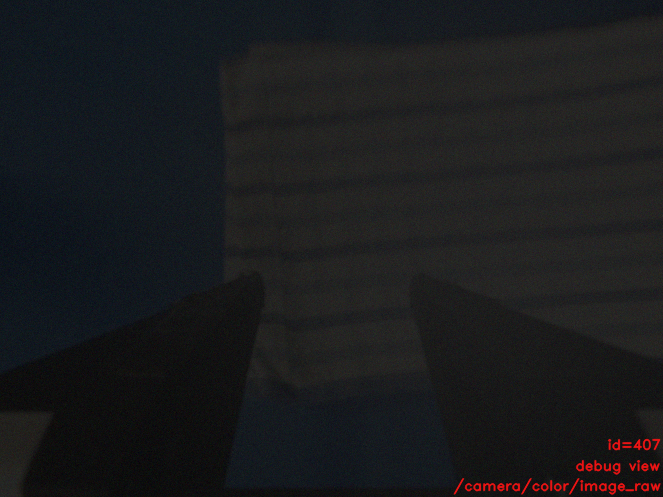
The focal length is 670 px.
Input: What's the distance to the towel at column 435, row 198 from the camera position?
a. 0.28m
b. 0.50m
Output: a
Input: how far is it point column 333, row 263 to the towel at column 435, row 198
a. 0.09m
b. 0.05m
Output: b
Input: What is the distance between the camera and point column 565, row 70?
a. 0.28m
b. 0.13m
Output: a
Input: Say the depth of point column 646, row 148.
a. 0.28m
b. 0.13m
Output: a
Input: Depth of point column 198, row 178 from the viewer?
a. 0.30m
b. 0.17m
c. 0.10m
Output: a
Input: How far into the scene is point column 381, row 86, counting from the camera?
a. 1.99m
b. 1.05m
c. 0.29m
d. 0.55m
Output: c
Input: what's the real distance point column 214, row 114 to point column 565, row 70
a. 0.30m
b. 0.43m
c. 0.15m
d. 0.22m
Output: c
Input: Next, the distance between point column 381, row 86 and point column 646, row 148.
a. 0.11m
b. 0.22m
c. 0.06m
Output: a
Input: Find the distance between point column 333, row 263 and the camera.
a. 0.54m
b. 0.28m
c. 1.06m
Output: b
